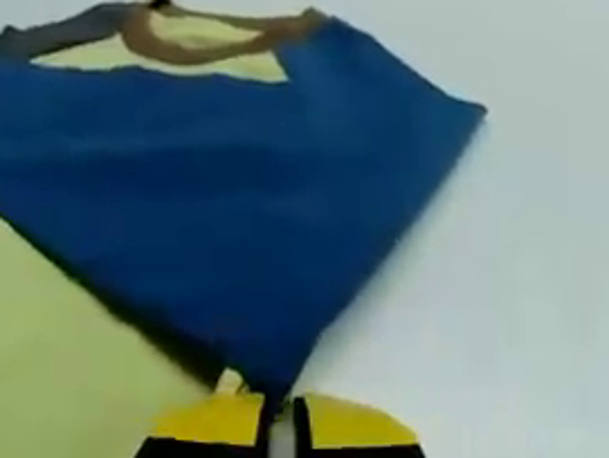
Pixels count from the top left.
What depth would a depth sensor at the camera report for pixel (228, 180)? 17.7 centimeters
which one is more distant pixel (55, 257) or pixel (479, 7) pixel (479, 7)
Where along the depth axis is pixel (82, 254), counting from the camera? 16.0 centimeters
